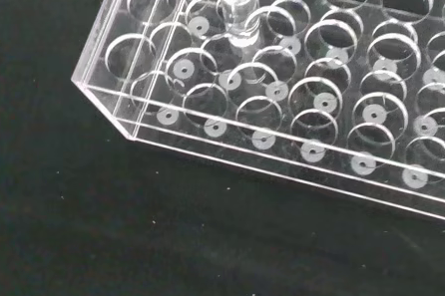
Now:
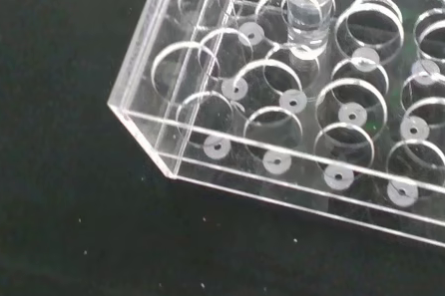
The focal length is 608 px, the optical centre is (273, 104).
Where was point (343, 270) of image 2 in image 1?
[264, 211]
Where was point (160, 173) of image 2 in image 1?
[121, 136]
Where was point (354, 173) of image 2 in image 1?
[275, 137]
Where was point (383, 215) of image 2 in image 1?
[297, 169]
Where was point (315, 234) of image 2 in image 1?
[244, 184]
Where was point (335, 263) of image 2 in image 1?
[258, 206]
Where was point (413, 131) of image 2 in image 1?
[325, 104]
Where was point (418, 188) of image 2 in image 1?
[325, 149]
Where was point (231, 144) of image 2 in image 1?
[179, 113]
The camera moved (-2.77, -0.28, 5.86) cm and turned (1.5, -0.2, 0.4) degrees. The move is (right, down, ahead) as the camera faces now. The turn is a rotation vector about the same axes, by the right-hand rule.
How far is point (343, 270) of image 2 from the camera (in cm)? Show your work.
In image 1: (264, 211)
Lens distortion: small
With the camera's turn undone = (264, 211) rotated by (-1.5, 0.2, -0.4) degrees = (267, 228)
Parallax in x = 267 - 343 = -76 px
Pixels from centre = 267 - 273 = -6 px
Depth = (focal length * move right - pixels from centre * move ahead) / parallax = (608 * (-2.77) - (-6) * 5.86) / (-76) = (-1684.16 - (-35.16)) / (-76) = -1649 / (-76) = 21.7 cm
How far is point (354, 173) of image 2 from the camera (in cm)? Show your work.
In image 1: (275, 137)
Lens distortion: small
With the camera's turn undone = (275, 137) rotated by (-1.5, 0.2, -0.4) degrees = (277, 153)
Parallax in x = 277 - 354 = -77 px
Pixels from centre = 277 - 273 = 4 px
Depth = (focal length * move right - pixels from centre * move ahead) / parallax = (608 * (-2.77) - 4 * 5.86) / (-77) = (-1684.16 - 23.44) / (-77) = -1707.6 / (-77) = 22.2 cm
